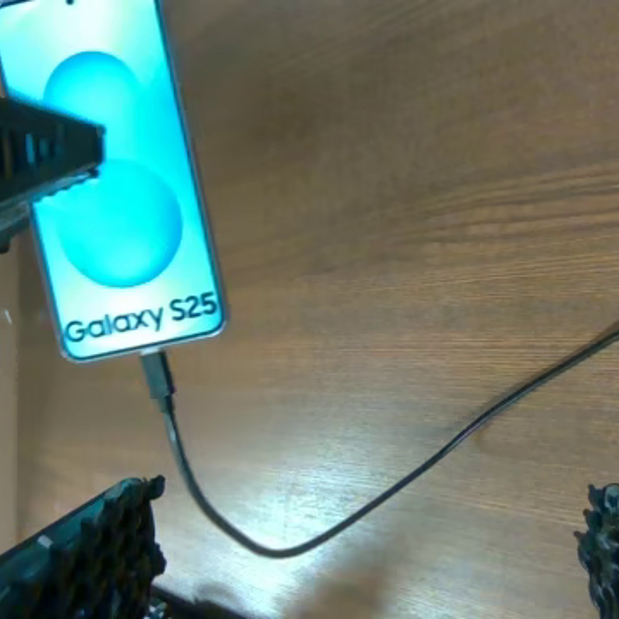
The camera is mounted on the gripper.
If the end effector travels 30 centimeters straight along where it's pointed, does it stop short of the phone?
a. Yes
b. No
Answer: b
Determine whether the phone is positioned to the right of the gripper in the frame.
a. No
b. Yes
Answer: a
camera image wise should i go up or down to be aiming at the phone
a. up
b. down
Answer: a
